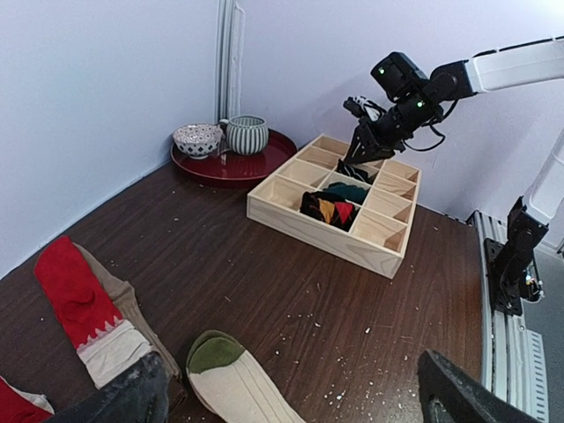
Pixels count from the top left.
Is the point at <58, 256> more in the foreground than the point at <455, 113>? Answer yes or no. Yes.
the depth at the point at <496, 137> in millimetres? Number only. 537
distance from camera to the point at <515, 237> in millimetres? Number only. 396
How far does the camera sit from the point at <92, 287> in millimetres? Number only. 331
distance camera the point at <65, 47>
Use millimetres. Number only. 321
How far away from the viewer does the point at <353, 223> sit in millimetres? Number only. 464
